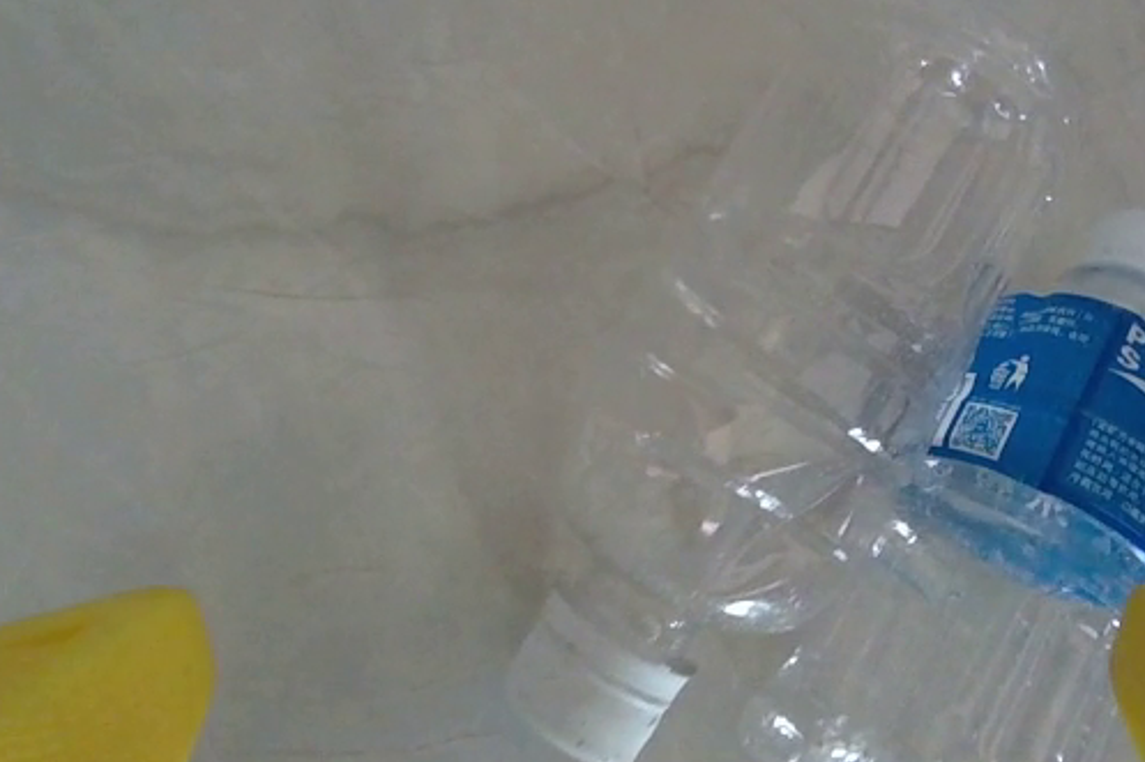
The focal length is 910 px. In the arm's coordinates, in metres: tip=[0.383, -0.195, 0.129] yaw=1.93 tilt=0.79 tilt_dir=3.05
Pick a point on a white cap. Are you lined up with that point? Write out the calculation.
White cap: at (597, 698)
Where the gripper would land if lowered vertically: (453, 573)
Error right in the picture ~ 0.020 m
Error up in the picture ~ -0.020 m
Picture right, in the arm's axes = (cos(yaw), sin(yaw)) = (cos(1.93), sin(1.93)) = (-0.352, 0.936)
Picture up, in the arm's axes = (-sin(yaw), cos(yaw)) = (-0.936, -0.352)
Move = error right * picture right + error up * picture up = 0.020 * (-0.352, 0.936) + (-0.020) * (-0.936, -0.352) = (0.012, 0.026) m
New position = tip + move = (0.383, -0.195) + (0.012, 0.026) = (0.395, -0.169) m
Distance to move = sqrt(0.012**2 + 0.026**2) = 0.029 m
Lined up (within 0.02 m)? 0.029 >= 0.02, so no
